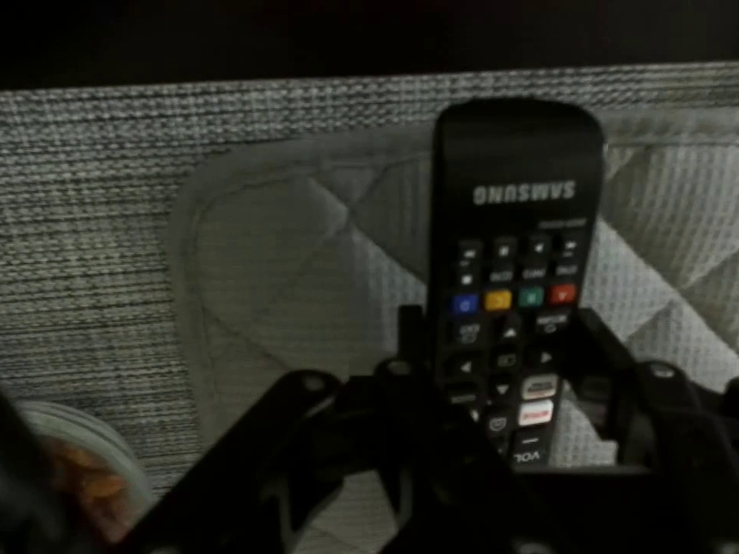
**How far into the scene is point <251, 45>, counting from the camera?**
15.4 centimeters

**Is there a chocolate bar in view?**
No

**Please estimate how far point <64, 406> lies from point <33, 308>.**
3.6 centimeters

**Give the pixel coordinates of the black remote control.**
<512, 265>

